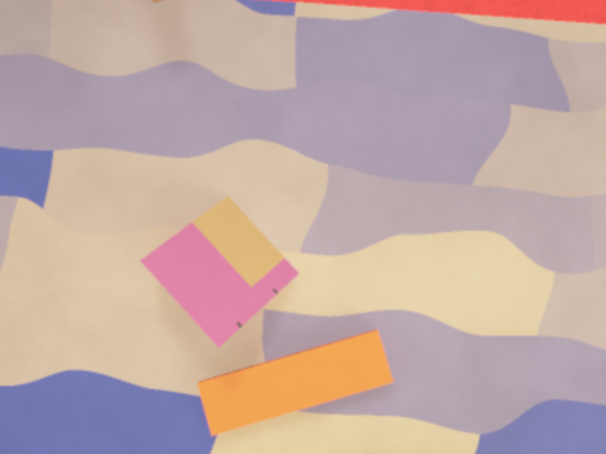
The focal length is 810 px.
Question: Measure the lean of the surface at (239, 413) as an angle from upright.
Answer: 90°

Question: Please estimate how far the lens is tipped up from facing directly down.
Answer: 4°

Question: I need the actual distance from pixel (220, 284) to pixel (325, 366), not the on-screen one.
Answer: 2.3 inches

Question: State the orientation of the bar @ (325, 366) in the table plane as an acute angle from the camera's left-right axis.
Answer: 16°

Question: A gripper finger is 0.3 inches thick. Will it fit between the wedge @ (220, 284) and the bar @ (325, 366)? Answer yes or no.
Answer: yes

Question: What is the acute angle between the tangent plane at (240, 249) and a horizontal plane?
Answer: 38°

